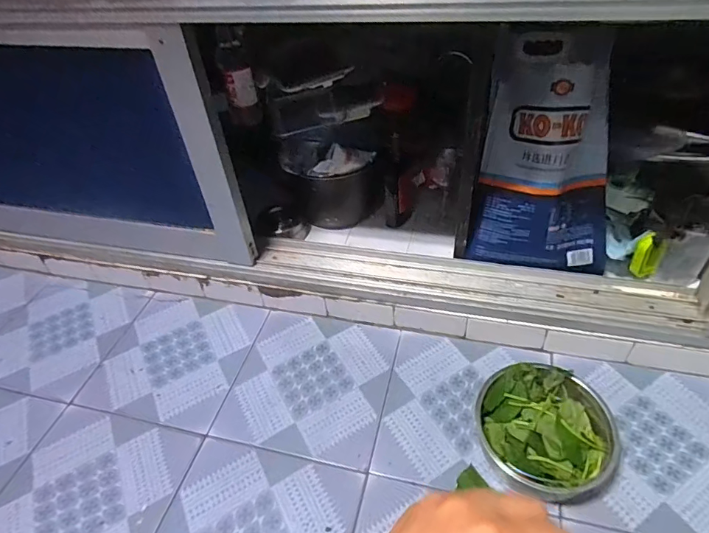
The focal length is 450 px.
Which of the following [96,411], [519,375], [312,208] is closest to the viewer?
[519,375]

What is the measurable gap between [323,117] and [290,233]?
0.978 ft

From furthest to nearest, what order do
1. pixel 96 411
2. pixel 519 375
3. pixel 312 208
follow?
pixel 312 208
pixel 96 411
pixel 519 375

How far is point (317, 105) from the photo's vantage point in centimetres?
84.0

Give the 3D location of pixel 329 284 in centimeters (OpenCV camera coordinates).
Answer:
(-5.3, 3.8, 95.8)

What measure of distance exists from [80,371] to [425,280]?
0.728 meters

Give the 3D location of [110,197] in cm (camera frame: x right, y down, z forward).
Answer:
(-66.8, -19.1, 125.6)

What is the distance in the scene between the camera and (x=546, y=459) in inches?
27.82

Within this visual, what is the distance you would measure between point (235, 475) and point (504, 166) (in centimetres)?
72.3

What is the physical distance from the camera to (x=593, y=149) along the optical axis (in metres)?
0.809

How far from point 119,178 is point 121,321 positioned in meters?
0.425

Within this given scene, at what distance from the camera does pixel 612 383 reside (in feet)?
2.675

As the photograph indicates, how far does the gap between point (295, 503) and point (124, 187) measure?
998mm

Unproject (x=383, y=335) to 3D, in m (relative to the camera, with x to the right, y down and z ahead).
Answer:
(0.062, 0.144, 0.949)

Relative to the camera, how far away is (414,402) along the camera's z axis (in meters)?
0.839

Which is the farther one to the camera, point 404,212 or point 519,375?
point 404,212

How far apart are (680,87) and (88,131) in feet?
4.277

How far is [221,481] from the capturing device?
2.520 ft

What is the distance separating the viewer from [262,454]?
2.619ft

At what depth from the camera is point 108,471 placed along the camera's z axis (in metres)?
0.797

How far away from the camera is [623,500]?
69.2 centimetres

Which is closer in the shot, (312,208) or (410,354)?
(410,354)

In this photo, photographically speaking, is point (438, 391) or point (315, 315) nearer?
point (438, 391)
